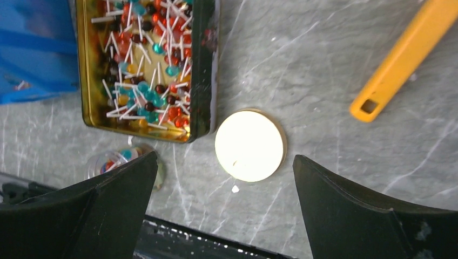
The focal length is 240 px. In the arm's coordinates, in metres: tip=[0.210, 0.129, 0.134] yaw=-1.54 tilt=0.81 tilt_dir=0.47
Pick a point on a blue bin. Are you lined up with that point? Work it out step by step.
Blue bin: at (39, 56)
Spot straight below the gripper: (272, 130)
Gap right in the image: about -0.304 m
Gap up in the image: about 0.087 m
Image right, in the arm's axes = (cos(yaw), sin(yaw)) = (cos(-1.54), sin(-1.54)) = (0.031, -1.000)
Image up, in the arm's axes = (-sin(yaw), cos(yaw)) = (1.000, 0.031)
Move = gap right * image right + gap up * image up = -0.304 * (0.031, -1.000) + 0.087 * (1.000, 0.031) = (0.078, 0.307) m
Goal = tip + move = (0.210, 0.129) + (0.078, 0.307) = (0.288, 0.436) m
Length of the move = sqrt(0.078^2 + 0.307^2) = 0.317 m
Lined up (within 0.02 m)? 0.317 >= 0.02, so no
